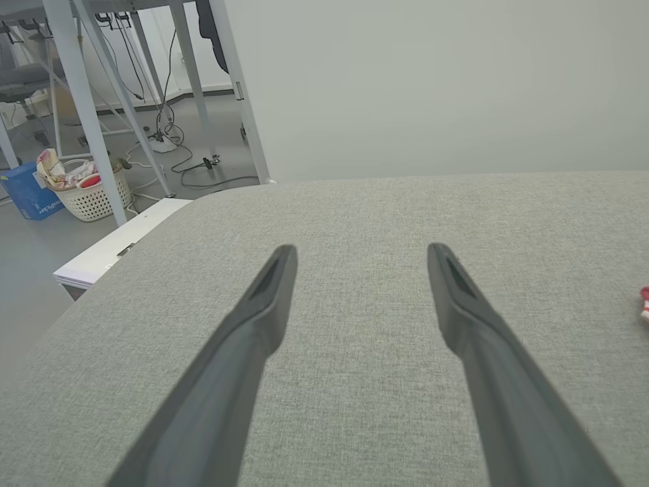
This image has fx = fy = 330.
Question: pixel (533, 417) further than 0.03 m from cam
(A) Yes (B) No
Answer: (A) Yes

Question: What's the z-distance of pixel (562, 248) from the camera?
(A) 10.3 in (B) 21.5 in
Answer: (A) 10.3 in

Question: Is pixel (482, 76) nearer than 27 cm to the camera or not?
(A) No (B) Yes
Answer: (A) No

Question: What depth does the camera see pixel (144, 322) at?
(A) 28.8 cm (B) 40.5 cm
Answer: (A) 28.8 cm

